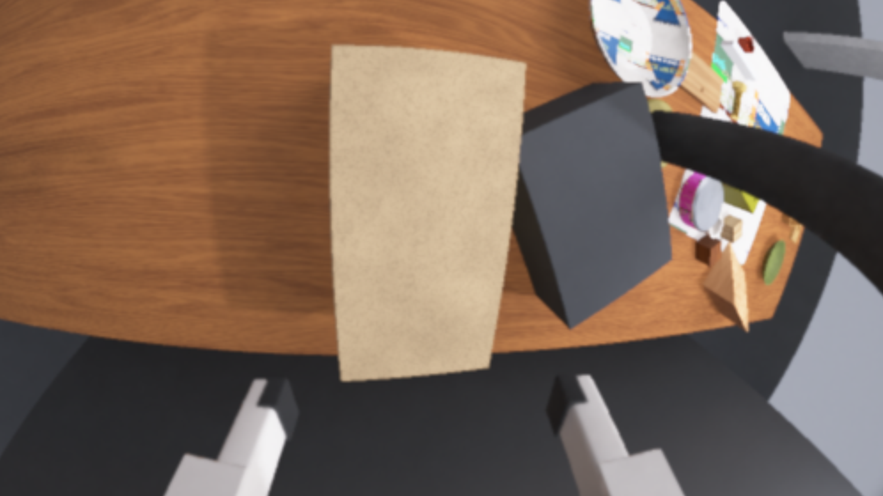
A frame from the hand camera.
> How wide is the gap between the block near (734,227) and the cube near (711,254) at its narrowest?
about 4.1 centimetres
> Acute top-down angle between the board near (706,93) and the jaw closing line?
about 14 degrees
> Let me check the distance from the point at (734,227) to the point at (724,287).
about 10.5 centimetres
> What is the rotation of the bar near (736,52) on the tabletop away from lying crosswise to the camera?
about 24 degrees
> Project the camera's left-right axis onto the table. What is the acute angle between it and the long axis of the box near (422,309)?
about 86 degrees
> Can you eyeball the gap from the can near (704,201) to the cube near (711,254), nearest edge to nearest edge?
about 3.5 centimetres
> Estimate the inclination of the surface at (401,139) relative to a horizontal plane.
about 0 degrees
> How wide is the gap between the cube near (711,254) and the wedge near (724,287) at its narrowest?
about 5.2 centimetres
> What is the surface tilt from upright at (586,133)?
about 90 degrees
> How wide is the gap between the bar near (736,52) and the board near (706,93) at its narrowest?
about 5.8 centimetres
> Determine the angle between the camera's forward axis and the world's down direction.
about 26 degrees
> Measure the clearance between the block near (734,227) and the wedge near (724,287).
about 2.1 centimetres
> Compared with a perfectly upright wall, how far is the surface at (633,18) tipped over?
about 89 degrees
